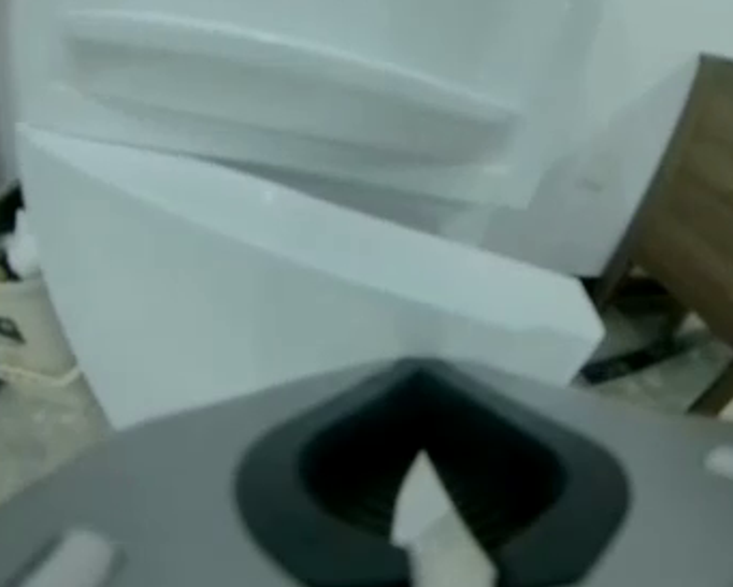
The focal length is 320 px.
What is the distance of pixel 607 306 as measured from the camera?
2.649ft

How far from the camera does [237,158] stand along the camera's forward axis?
13.5 cm

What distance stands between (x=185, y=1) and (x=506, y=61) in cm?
17.4

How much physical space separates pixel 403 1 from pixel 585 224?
0.717 meters

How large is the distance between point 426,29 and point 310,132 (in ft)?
0.280

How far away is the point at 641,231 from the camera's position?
634 millimetres

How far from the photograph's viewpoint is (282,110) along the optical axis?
122 millimetres

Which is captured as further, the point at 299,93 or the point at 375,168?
the point at 375,168

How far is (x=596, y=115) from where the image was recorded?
0.457m

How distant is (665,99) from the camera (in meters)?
0.440

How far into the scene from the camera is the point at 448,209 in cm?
21.3

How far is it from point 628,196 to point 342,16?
0.812m

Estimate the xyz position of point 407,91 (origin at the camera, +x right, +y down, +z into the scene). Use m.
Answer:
(0.016, -0.087, 0.122)

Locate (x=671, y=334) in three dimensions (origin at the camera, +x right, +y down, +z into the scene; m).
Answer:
(0.933, 0.196, 0.783)

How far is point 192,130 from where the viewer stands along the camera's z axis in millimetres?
124

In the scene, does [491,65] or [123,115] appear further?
[491,65]

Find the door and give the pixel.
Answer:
(310, 293)
